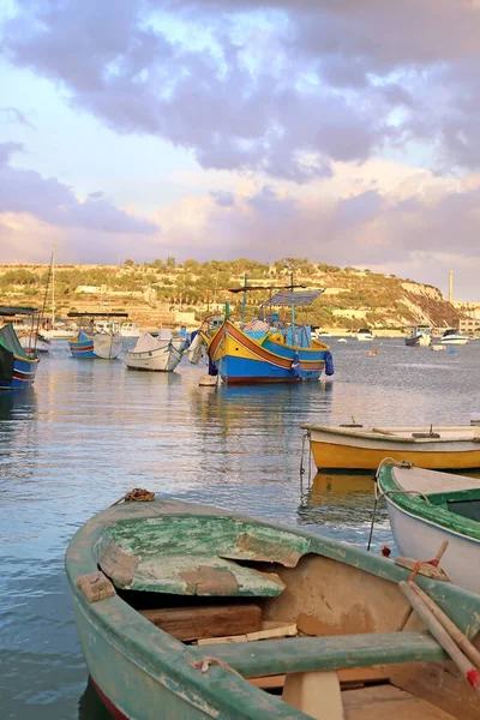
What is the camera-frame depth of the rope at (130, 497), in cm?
695.7
